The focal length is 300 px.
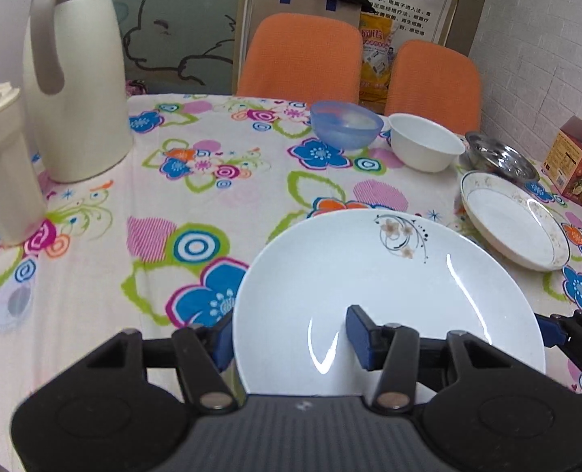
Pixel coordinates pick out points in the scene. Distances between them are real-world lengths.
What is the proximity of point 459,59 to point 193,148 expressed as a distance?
0.963 metres

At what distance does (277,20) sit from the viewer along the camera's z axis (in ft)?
2.458

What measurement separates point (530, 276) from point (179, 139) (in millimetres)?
459

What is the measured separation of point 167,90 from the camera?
1.357 meters

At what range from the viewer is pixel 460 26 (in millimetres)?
990

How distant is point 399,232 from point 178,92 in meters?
1.548

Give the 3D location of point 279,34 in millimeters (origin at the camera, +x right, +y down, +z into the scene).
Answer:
(-42, -609, 764)

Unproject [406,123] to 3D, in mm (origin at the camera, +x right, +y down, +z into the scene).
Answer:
(169, -167, 401)

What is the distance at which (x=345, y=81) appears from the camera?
79.9 cm

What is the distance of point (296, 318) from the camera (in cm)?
15.0

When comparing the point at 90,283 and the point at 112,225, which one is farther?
the point at 112,225

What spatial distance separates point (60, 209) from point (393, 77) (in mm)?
948

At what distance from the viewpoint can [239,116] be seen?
1.406 feet

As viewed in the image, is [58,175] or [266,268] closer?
[266,268]

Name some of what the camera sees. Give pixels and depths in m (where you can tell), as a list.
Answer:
- cream lidded cup (1, 164)
- blue bowl (346, 124)
- flower motif (392, 229): 0.191 m
- steel bowl (502, 158): 0.408 m
- cream thermos jug (74, 88): 0.214 m
- white bowl (425, 142)

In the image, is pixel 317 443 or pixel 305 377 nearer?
pixel 317 443

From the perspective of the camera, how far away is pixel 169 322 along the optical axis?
0.189m

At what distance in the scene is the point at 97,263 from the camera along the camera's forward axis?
0.213 m
